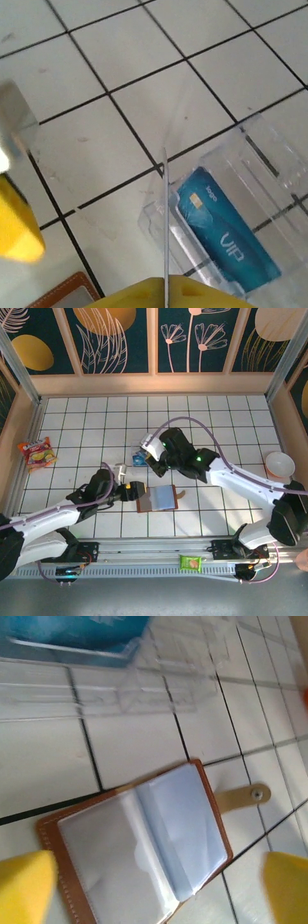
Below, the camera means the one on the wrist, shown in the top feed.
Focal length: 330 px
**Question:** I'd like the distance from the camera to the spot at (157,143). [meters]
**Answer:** Approximately 0.328 meters.

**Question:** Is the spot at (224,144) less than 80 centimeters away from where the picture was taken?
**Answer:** Yes.

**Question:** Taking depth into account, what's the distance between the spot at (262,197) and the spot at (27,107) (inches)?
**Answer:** Approximately 9.2 inches.

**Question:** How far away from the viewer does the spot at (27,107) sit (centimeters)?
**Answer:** Approximately 15.1 centimeters.

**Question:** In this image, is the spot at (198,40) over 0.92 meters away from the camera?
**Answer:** No.

